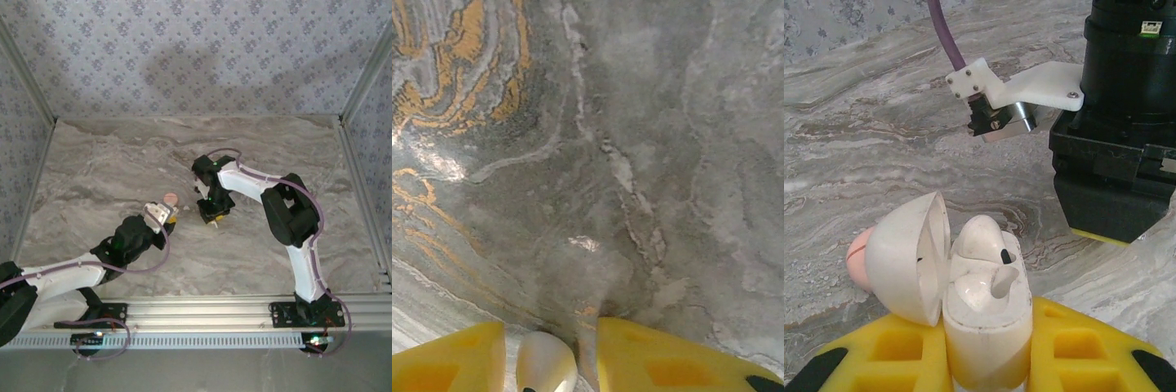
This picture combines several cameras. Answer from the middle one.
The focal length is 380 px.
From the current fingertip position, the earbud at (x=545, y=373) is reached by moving 0.1 centimeters to the left, 0.2 centimeters down and 0.9 centimeters back.
